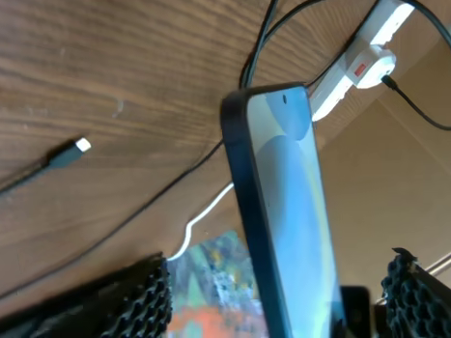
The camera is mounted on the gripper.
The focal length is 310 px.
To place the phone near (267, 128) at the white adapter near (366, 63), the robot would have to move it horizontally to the right in the image.
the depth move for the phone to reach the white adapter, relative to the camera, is farther
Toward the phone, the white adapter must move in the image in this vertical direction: down.
